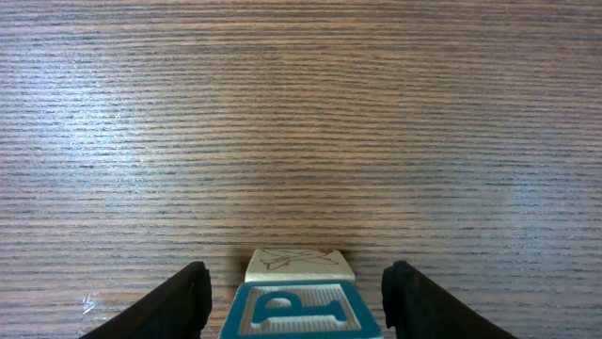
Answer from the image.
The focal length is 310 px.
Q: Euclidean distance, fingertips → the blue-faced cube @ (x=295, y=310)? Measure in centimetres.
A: about 2.7 cm
